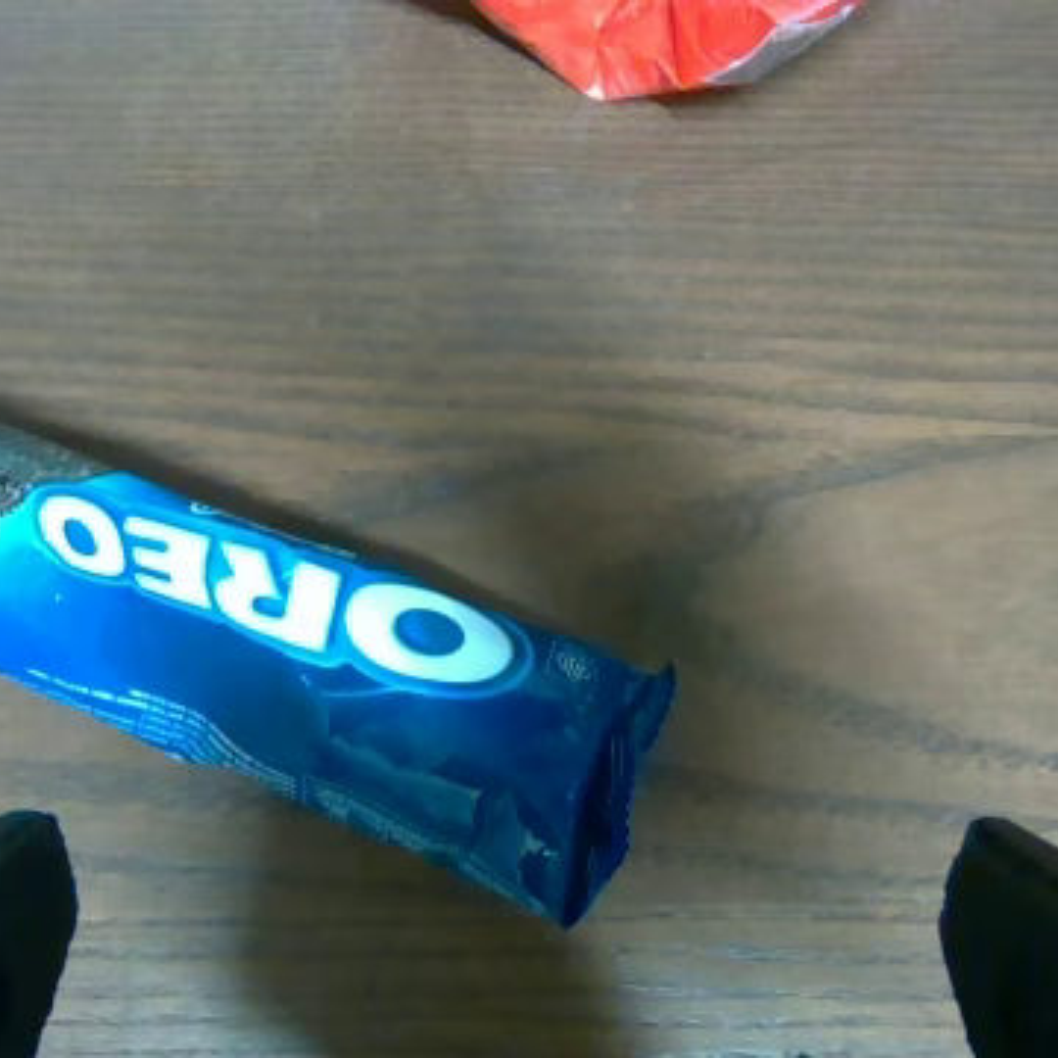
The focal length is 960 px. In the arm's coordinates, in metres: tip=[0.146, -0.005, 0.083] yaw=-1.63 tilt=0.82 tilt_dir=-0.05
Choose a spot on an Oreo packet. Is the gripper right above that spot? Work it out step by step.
Oreo packet: at (439, 721)
Spot straight below the gripper: (497, 877)
Offset right in the image ≈ -0.009 m
Offset up in the image ≈ 0.024 m
Image right, in the arm's axes = (cos(yaw), sin(yaw)) = (cos(-1.63), sin(-1.63)) = (-0.059, -0.998)
Image up, in the arm's axes = (-sin(yaw), cos(yaw)) = (0.998, -0.059)
Move = offset right × image right + offset up × image up = -0.009 × (-0.059, -0.998) + 0.024 × (0.998, -0.059) = (0.024, 0.008) m
Goal = tip + move = (0.146, -0.005) + (0.024, 0.008) = (0.170, 0.003) m
Length of the move = √(0.024² + 0.008²) = 0.025 m
Lined up (within 0.02 m)? 0.025 ≥ 0.02, so no
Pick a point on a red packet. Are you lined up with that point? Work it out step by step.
Red packet: at (627, 69)
Spot straight below the gripper: (497, 877)
Offset right in the image ≈ 0.032 m
Offset up in the image ≈ 0.193 m
Image right, in the arm's axes = (cos(yaw), sin(yaw)) = (cos(-1.63), sin(-1.63)) = (-0.059, -0.998)
Image up, in the arm's axes = (-sin(yaw), cos(yaw)) = (0.998, -0.059)
Move = offset right × image right + offset up × image up = 0.032 × (-0.059, -0.998) + 0.193 × (0.998, -0.059) = (0.191, -0.043) m
Goal = tip + move = (0.146, -0.005) + (0.191, -0.043) = (0.337, -0.048) m
Length of the move = √(0.191² + (-0.043)²) = 0.196 m
Lined up (within 0.02 m)? 0.196 ≥ 0.02, so no
